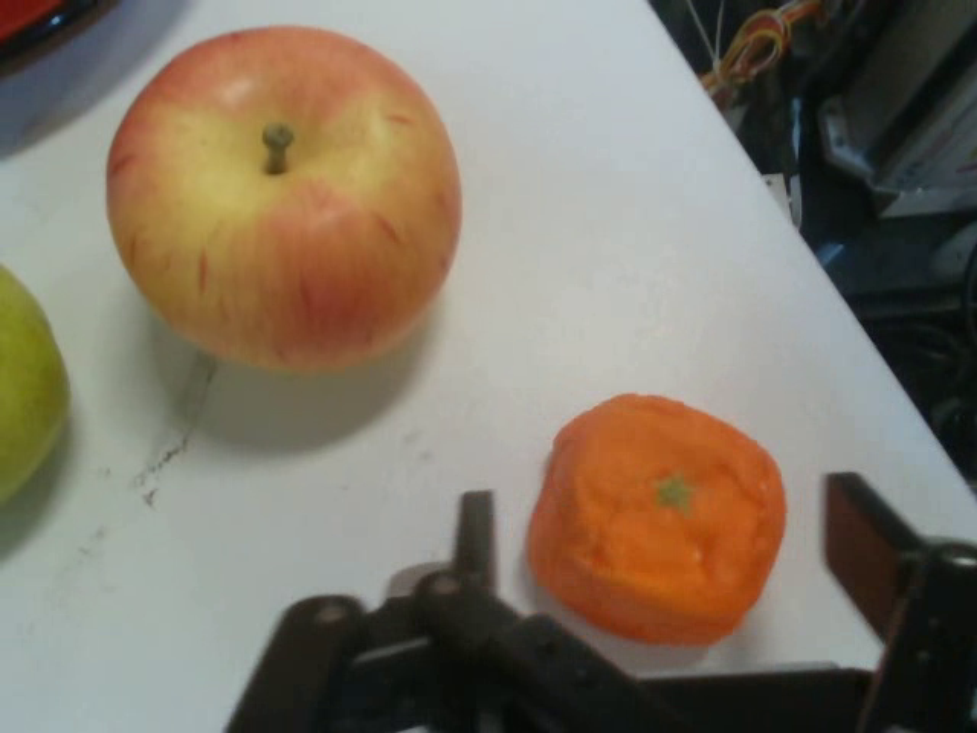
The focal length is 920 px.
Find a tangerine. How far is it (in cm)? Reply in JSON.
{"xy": [657, 516], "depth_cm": 20.2}
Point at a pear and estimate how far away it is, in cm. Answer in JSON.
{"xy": [23, 382], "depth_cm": 20.4}
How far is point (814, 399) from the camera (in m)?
0.257
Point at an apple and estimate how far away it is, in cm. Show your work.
Position in the image: (284, 199)
Edges: (107, 197), (460, 197)
Apparent size = 460 - 107 = 353 px
True size ≈ 7.2 cm
Depth = focal length × true size / apparent size = 920 × 7.2 / 353 = 18.8 cm
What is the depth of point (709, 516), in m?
0.202
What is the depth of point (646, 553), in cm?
20.0
